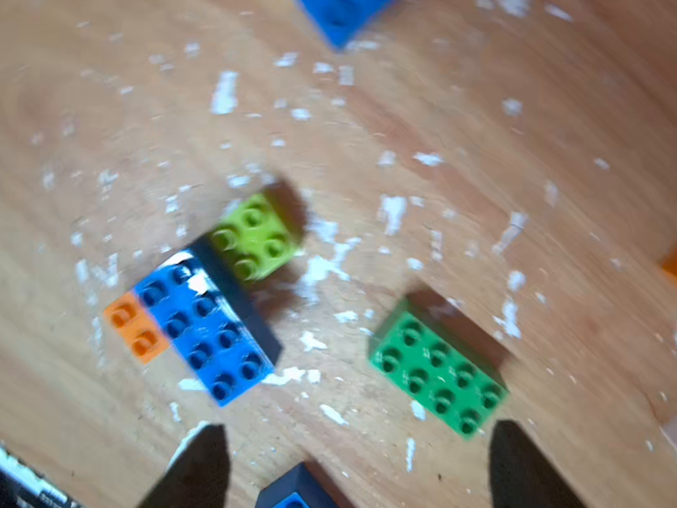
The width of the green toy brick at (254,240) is three centimetres.
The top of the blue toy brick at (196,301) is four centimetres above the table.
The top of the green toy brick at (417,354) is two centimetres above the table.
